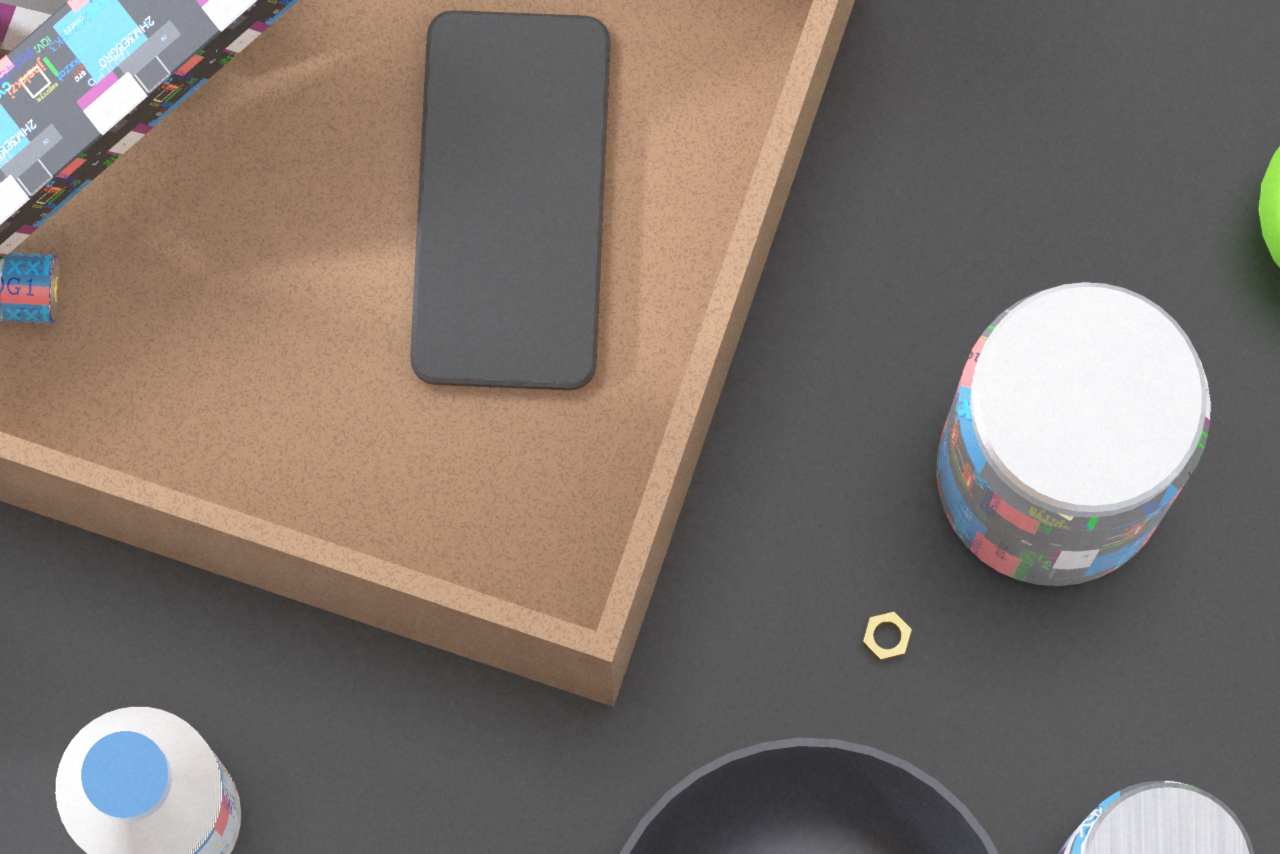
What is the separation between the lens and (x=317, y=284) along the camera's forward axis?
68.53 inches

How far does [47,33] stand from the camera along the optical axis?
1.647m

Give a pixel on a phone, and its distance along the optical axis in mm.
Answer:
(510, 200), 1738 mm

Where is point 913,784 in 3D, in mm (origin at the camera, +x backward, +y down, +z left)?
(-1658, 129, -99)

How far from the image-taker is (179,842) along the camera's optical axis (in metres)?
1.605

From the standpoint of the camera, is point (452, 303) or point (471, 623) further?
point (452, 303)

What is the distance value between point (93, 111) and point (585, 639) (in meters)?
0.261

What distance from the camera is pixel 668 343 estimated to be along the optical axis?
173.6 centimetres

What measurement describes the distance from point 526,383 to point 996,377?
0.217 meters

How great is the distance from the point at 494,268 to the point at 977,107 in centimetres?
19.6

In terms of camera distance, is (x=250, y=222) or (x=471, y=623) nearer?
(x=471, y=623)

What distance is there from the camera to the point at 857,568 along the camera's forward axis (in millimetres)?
1723

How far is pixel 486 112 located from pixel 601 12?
0.200ft

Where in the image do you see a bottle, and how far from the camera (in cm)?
(146,788), 157.3 cm

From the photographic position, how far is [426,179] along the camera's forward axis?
1740mm

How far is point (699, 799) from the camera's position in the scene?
166.7cm

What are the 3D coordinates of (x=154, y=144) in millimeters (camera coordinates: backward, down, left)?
(-1751, -108, 185)

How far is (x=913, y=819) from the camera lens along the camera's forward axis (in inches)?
65.98

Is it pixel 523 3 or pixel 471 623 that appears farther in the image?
pixel 523 3
